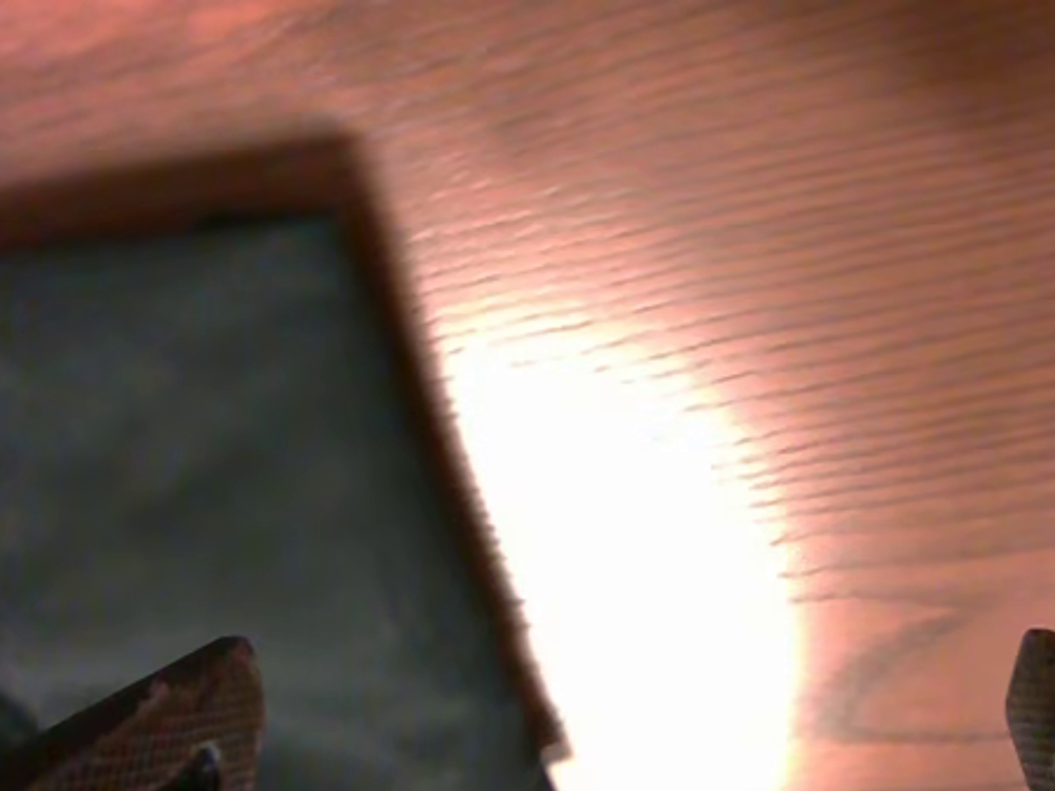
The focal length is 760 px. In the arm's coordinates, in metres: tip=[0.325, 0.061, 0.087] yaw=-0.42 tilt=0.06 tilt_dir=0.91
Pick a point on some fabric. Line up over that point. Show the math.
Fabric: pixel (160, 469)
Spot straight below the gripper: (626, 412)
Gap right in the picture ~ -0.120 m
Gap up in the picture ~ -0.016 m
Picture right, in the arm's axes = (cos(yaw), sin(yaw)) = (cos(-0.42), sin(-0.42)) = (0.913, -0.408)
Picture up, in the arm's axes = (-sin(yaw), cos(yaw)) = (0.408, 0.913)
Move = gap right * picture right + gap up * picture up = -0.120 * (0.913, -0.408) + (-0.016) * (0.408, 0.913) = (-0.116, 0.034) m
New position = tip + move = (0.325, 0.061) + (-0.116, 0.034) = (0.209, 0.095) m
Distance to move = sqrt((-0.116)**2 + 0.034**2) = 0.121 m
Lined up already (within 0.02 m)? 0.121 >= 0.02, so no
